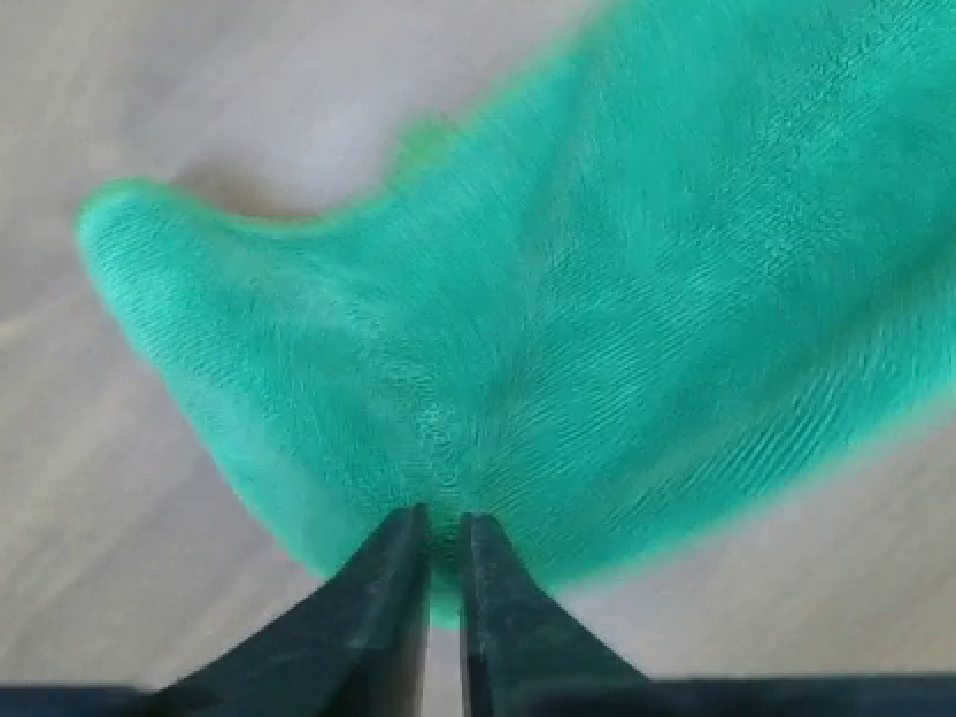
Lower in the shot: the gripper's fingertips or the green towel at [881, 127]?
The gripper's fingertips
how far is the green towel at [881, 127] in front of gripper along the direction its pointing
86 mm
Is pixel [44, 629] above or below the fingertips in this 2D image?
Below
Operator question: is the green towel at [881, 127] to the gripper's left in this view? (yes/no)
No
